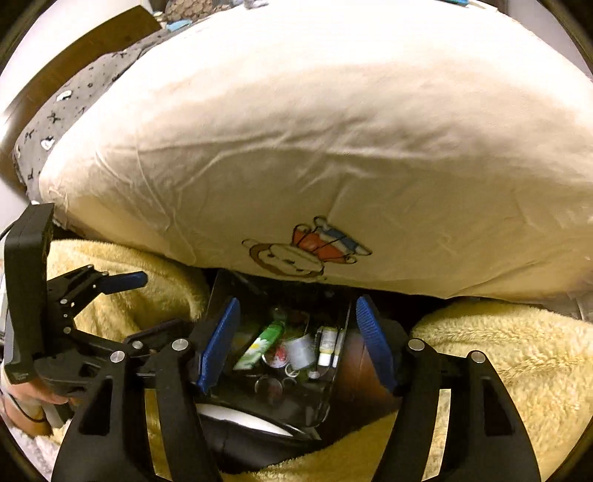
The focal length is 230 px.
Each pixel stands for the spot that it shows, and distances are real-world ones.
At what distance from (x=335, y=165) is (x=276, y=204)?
0.049m

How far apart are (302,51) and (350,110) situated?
0.036 m

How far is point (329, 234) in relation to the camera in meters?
0.150

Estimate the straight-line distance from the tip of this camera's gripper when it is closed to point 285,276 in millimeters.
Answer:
122

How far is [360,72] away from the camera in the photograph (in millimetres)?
68

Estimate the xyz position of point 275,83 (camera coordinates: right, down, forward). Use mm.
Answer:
(-9, -69, 80)

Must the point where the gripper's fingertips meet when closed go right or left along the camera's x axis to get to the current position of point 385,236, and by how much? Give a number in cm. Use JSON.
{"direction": "right", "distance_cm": 5.5}

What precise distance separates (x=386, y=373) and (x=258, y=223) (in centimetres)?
12.4

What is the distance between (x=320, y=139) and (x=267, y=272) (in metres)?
0.184

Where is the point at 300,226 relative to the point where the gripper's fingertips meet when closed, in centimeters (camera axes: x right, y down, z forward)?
(0.2, -4.8, 2.2)

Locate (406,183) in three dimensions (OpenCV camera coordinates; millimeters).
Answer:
(50, -27, 93)

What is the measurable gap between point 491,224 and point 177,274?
459mm

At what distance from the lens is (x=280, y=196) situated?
5.04 inches

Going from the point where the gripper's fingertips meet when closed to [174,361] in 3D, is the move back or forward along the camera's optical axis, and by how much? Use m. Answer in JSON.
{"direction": "back", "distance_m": 0.065}

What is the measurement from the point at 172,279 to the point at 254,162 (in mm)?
365

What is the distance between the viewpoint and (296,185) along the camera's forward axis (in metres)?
0.117

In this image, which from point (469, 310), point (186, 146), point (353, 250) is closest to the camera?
point (186, 146)

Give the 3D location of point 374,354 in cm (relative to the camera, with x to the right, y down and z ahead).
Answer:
(3.5, 4.9, 8.8)

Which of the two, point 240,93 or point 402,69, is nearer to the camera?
point 402,69

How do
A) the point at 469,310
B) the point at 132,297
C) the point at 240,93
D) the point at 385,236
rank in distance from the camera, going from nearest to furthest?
the point at 240,93 → the point at 385,236 → the point at 469,310 → the point at 132,297

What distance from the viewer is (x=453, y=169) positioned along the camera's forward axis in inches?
3.00

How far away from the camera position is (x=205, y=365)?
7.0 centimetres

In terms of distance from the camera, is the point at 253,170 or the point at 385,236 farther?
the point at 385,236

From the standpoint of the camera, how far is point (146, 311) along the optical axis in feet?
1.070

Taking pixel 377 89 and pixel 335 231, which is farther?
pixel 335 231

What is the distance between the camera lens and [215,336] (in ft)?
0.278

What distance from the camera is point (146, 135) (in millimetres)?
112
